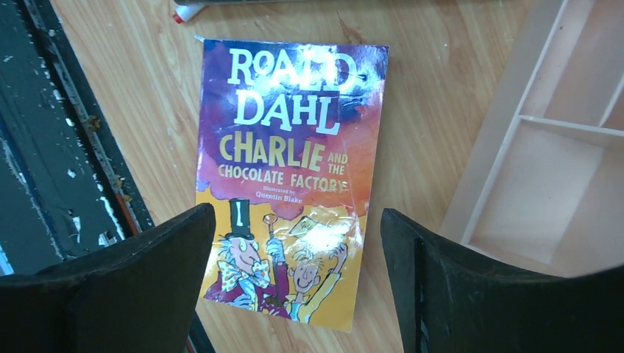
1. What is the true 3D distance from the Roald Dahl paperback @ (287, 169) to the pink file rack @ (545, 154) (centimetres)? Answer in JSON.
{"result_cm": 16.0}
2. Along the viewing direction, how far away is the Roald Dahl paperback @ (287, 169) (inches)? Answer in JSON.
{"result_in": 8.7}
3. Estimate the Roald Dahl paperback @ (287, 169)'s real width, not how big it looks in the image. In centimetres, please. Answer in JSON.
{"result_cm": 12.8}
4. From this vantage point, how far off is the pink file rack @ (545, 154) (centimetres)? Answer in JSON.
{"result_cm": 18.7}
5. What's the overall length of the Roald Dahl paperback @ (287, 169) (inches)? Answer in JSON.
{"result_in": 7.6}
